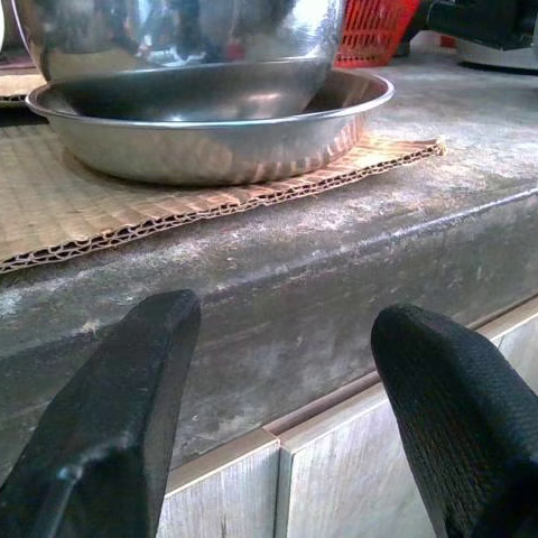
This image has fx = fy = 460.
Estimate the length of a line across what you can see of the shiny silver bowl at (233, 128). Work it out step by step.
True span ≈ 12.5 cm
Opposite edges: (58, 134), (365, 125)
Span in the image = √((365 - 58)² + (134 - 125)²) = 307 px
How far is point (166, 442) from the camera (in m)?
0.073
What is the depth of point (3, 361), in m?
0.112
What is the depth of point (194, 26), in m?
0.159
